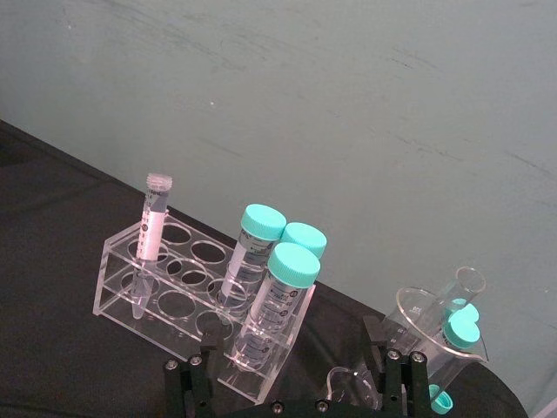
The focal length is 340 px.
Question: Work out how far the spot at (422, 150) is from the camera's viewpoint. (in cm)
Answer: Roughly 66.8 centimeters.

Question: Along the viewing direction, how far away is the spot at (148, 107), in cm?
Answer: The camera is 81.4 centimeters from the spot at (148, 107).

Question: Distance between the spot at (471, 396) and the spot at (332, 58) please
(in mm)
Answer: Looks like 584 millimeters.

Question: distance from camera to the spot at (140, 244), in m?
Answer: I'd say 0.264 meters.

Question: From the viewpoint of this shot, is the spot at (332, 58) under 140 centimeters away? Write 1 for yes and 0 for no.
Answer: 1

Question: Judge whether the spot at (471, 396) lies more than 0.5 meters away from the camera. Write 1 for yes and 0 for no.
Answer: 0

